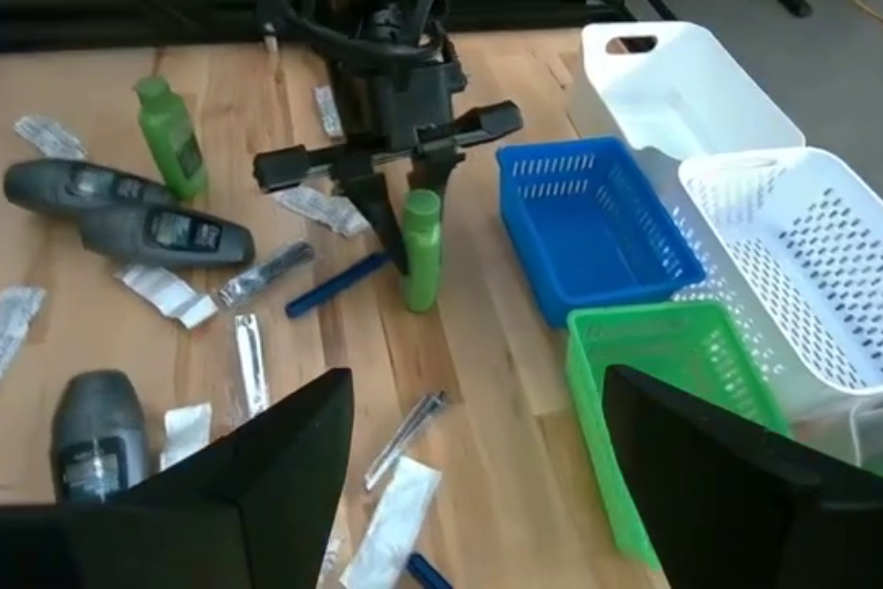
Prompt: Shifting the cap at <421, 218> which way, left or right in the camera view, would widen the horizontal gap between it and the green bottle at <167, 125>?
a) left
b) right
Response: b

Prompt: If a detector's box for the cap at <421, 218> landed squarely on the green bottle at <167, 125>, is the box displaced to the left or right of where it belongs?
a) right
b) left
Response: b

